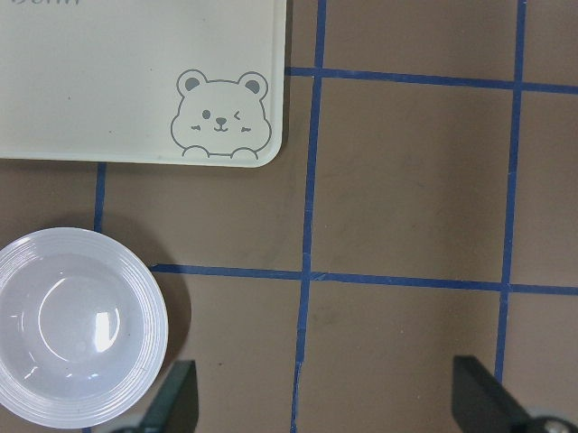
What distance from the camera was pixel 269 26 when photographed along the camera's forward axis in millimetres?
489

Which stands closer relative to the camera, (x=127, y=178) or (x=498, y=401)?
(x=498, y=401)

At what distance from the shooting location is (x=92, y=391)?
47.8 centimetres

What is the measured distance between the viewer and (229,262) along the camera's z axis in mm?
496

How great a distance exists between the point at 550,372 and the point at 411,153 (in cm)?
31.3

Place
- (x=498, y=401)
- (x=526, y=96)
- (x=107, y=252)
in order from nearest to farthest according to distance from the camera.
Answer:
1. (x=498, y=401)
2. (x=107, y=252)
3. (x=526, y=96)

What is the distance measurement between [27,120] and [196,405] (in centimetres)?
47.0

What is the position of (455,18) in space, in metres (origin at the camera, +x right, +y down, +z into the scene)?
(0.194, -0.234, 0.495)

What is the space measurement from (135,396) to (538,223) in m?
0.51

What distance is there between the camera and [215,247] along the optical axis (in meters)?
0.49

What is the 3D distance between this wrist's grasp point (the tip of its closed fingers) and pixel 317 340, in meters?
0.35

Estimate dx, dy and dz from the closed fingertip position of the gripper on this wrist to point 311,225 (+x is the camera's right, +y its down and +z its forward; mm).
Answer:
(12, -48, 336)

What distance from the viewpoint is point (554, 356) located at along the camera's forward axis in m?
0.50

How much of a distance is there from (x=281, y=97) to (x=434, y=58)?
0.615ft

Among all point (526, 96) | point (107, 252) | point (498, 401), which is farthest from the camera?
point (526, 96)

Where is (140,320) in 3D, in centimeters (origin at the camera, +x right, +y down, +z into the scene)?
(-17.1, 11.9, 47.7)

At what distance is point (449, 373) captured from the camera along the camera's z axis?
50.2 centimetres

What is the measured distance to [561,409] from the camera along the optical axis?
1.654ft

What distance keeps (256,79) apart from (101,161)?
0.20m

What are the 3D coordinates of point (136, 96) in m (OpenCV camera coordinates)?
(-0.179, -0.139, 0.489)

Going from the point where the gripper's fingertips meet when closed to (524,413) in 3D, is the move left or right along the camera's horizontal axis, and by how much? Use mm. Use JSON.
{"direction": "right", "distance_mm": 50}

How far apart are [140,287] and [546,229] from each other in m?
0.48

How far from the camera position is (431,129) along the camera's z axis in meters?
0.50

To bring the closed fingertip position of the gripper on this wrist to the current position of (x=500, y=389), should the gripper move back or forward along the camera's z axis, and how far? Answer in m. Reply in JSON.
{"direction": "back", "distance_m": 0.038}

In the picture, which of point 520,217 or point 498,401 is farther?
point 520,217

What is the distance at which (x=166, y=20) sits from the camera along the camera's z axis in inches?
19.20
